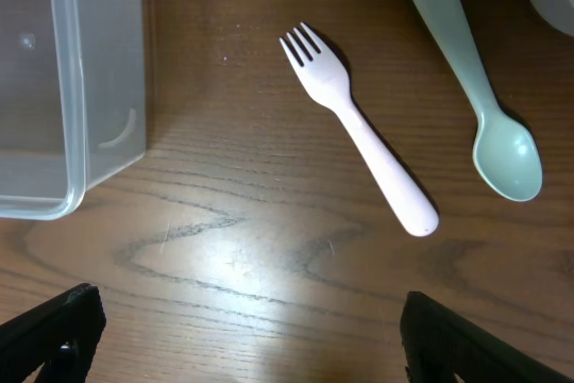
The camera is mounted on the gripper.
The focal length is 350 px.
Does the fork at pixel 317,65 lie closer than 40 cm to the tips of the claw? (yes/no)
yes
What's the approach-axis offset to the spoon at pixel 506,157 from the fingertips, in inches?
around 4.9 in
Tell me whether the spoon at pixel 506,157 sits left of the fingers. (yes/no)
no
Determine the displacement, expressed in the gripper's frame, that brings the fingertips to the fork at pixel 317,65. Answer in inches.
right: 1.6 in / up: 2.1 in / forward: 5.9 in
